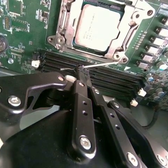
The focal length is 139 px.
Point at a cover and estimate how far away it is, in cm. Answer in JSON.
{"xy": [126, 33], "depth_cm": 14.7}
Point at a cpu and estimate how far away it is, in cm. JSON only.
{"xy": [98, 26], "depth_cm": 14.5}
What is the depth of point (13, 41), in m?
0.177
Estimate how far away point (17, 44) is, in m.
0.179
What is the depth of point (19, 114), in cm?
7.0
